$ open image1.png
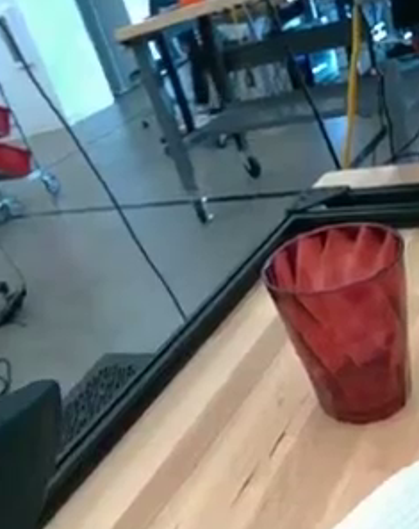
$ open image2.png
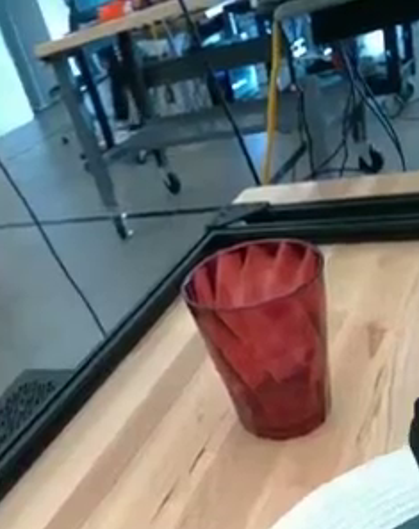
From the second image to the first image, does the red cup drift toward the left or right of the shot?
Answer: right
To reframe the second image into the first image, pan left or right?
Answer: left
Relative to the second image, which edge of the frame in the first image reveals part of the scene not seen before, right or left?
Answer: left
